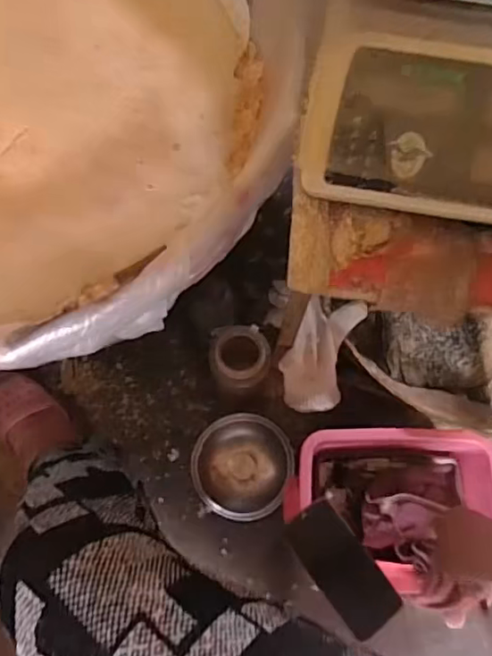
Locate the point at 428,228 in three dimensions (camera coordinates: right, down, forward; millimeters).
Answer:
(129, -71, 404)

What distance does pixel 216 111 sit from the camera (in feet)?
2.361

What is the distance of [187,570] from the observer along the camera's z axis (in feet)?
1.453

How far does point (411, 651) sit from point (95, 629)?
0.624 m

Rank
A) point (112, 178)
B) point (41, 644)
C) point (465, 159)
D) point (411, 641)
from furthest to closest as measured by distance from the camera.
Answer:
point (411, 641), point (112, 178), point (41, 644), point (465, 159)

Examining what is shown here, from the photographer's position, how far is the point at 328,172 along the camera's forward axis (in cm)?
38.2

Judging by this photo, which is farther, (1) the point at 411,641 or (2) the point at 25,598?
(1) the point at 411,641

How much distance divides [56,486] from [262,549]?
1.446ft

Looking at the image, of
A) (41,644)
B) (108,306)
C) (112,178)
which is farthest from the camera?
(112,178)

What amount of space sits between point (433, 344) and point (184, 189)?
0.430m

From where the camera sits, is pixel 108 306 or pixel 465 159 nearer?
pixel 465 159

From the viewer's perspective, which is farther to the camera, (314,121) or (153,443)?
(153,443)

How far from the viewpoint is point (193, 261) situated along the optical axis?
0.525 meters

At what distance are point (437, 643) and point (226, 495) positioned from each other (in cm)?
37.7

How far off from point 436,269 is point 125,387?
660 mm

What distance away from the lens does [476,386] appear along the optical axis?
2.795 feet

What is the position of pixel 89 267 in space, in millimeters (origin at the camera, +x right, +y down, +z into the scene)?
(-183, -71, 683)

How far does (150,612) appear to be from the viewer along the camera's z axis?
402mm

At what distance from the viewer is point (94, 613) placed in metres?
0.402

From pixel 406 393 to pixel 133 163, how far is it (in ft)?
1.554

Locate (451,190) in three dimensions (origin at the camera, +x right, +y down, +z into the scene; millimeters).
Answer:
(135, -90, 374)

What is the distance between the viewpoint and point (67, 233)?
0.679 m

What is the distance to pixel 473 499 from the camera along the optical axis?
795 mm
